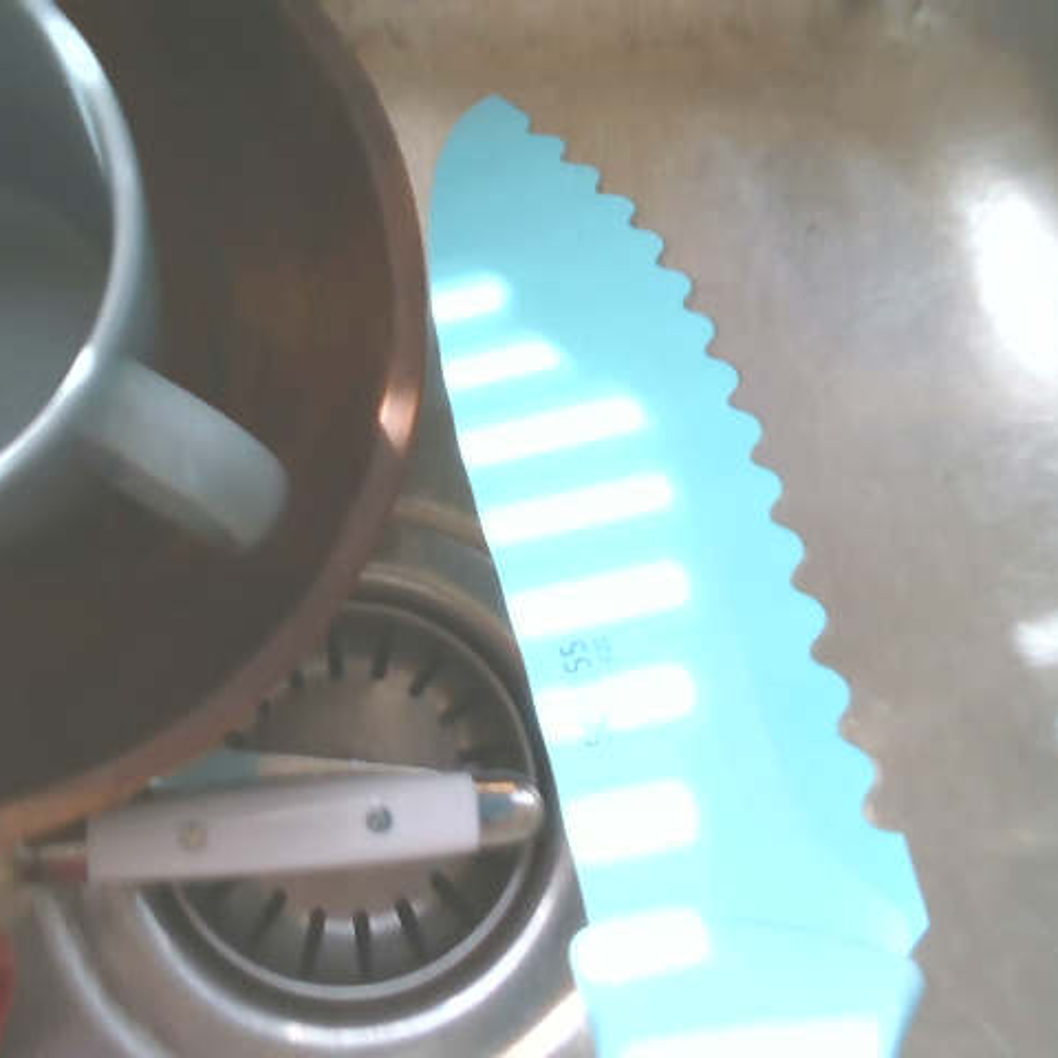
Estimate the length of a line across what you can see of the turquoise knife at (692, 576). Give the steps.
Actual size ~ 6.2 cm
Edge pixels: (509, 616), (798, 554)
Size in the image = sqrt((798 - 509)**2 + (616 - 554)**2) = 296 px
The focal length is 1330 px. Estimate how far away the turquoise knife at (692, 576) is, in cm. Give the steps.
Distance from the camera = focal length * actual size / size in the image = 1330 * 6.2 / 296 = 27.9 cm
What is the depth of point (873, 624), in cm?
27.9
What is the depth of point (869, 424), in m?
0.285
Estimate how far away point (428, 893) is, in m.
0.277
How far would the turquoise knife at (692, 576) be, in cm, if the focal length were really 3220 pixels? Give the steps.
Distance from the camera = focal length * actual size / size in the image = 3220 * 6.2 / 296 = 67.4 cm
